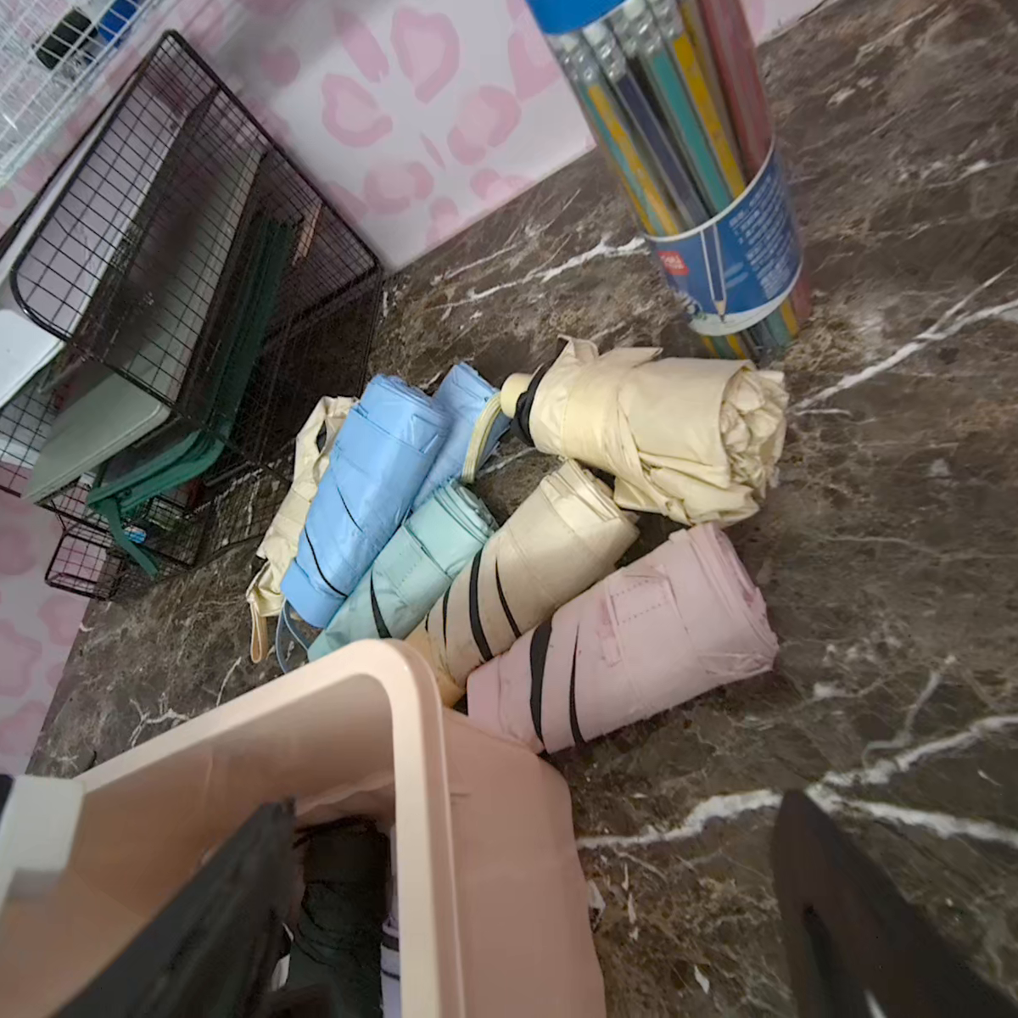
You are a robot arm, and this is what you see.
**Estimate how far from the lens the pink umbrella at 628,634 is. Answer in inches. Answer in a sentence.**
The pink umbrella at 628,634 lies at roughly 10.0 inches from the camera.

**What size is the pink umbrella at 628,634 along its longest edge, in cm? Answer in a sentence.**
At its longest, the pink umbrella at 628,634 measures roughly 15.8 centimeters.

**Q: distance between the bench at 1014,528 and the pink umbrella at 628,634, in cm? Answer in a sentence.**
Taking depth into account, the bench at 1014,528 and the pink umbrella at 628,634 are 15.9 centimeters apart.

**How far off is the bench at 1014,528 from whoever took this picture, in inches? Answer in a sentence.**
Seen from the camera, the bench at 1014,528 lies at a depth of 9.1 inches.

